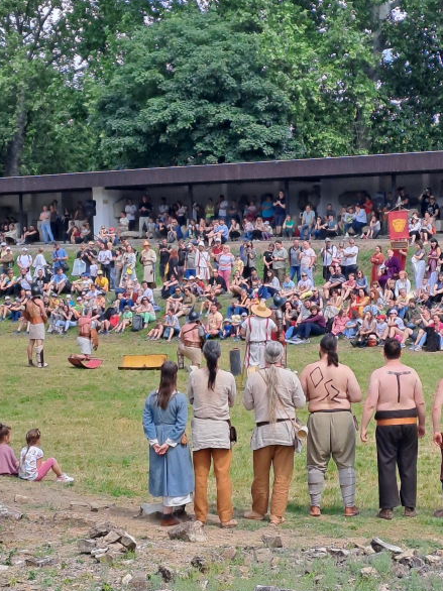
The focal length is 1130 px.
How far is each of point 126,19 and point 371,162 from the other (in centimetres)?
1748

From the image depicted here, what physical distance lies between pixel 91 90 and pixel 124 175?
7.96 meters

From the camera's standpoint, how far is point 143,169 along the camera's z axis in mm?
35594

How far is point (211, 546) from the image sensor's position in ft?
32.4

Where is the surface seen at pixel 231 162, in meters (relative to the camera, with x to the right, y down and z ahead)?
(0.33, -4.32, 36.96)

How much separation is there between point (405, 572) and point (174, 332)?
1733 cm

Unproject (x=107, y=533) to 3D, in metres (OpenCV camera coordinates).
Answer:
(-0.99, 2.08, 9.91)

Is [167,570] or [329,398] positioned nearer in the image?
[167,570]

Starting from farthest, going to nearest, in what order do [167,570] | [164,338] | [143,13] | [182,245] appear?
[143,13] > [182,245] > [164,338] > [167,570]

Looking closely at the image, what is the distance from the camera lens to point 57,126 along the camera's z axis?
167 ft

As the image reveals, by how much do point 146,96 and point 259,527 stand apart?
31884 millimetres

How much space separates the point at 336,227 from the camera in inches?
1236

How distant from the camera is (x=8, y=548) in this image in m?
9.91

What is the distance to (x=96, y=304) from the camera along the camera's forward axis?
91.6ft

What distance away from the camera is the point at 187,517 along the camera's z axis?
11.2 meters

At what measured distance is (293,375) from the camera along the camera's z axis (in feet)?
36.2

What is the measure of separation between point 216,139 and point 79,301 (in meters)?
11.8

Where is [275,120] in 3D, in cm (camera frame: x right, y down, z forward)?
(190, -608, 3940)

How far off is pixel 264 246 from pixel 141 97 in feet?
40.4

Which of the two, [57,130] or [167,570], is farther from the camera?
[57,130]

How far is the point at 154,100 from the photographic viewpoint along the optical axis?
1547 inches

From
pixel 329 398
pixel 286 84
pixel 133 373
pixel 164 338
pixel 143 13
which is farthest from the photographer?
pixel 143 13

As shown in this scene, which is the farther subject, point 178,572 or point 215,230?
point 215,230
